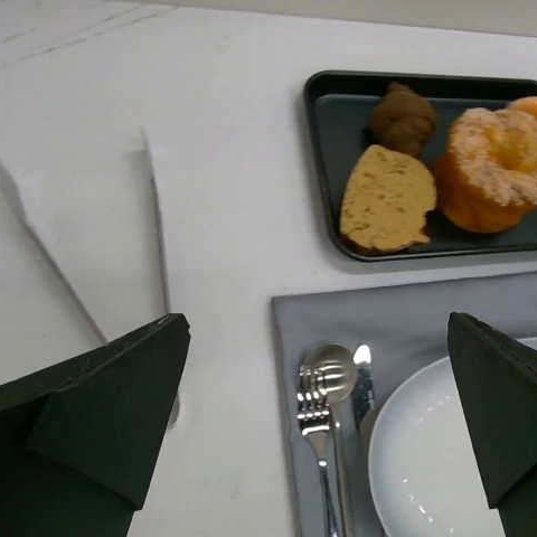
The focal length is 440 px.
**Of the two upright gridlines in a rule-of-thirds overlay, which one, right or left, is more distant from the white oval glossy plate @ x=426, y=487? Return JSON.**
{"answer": "left"}

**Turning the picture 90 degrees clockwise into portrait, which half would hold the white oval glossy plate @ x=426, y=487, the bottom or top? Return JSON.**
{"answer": "bottom"}

